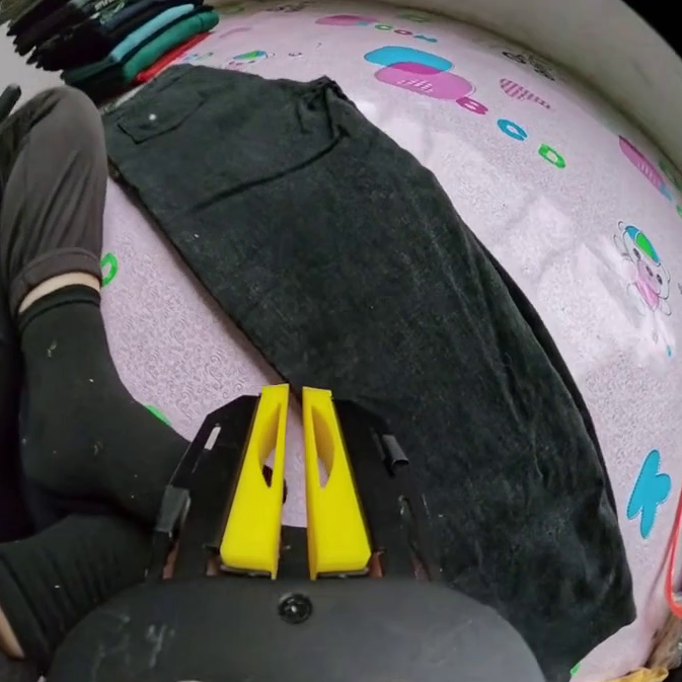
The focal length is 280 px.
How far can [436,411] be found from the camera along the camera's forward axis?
225 mm

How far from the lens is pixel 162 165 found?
1.052 feet

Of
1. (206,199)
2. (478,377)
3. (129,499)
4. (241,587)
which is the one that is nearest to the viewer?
(241,587)

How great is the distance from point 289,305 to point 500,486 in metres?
0.25

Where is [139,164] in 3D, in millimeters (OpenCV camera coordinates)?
(-289, -287, 322)

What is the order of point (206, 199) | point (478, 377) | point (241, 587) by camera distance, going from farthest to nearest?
point (206, 199)
point (478, 377)
point (241, 587)

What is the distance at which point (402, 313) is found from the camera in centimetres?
24.8

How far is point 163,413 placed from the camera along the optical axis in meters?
0.23

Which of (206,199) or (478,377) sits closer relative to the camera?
(478,377)

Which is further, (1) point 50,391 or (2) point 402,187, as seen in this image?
(2) point 402,187

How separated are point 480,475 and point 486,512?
3.4 centimetres

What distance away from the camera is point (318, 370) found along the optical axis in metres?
0.24

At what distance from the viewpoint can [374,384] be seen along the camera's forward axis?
23.1 centimetres

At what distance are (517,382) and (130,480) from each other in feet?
1.03

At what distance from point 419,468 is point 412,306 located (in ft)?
0.45

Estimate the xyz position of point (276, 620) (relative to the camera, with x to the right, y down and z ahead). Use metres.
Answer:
(-0.009, 0.048, 0.033)

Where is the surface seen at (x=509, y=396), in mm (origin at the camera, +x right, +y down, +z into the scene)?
(150, 43, 228)

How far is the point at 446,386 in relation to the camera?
0.23m

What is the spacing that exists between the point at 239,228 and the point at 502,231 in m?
0.28

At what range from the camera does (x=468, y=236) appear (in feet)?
0.89

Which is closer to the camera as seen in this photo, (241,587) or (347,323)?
(241,587)

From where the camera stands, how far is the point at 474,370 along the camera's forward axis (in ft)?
0.77

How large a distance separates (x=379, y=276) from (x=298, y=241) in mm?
86
